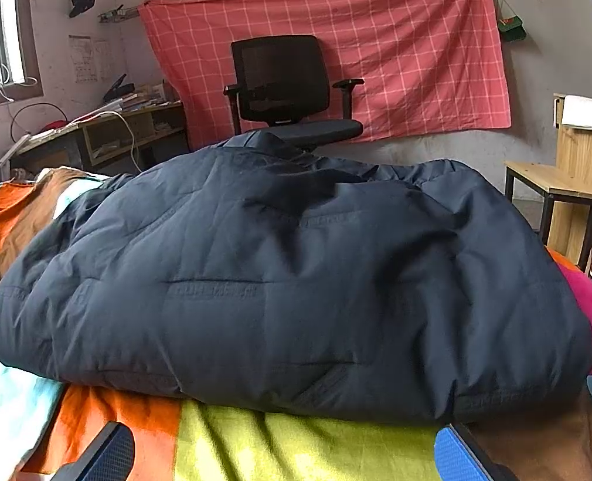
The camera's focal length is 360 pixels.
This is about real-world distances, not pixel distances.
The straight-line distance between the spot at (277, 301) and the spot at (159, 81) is 80.1 inches.
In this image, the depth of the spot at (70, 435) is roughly 9.5 inches.
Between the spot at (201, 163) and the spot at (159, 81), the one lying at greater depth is the spot at (159, 81).
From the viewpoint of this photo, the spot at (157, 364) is 8.0 inches away.
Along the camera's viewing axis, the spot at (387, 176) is 13.8 inches out.
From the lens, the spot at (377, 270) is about 8.2 inches away.
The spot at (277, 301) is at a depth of 7.8 inches.
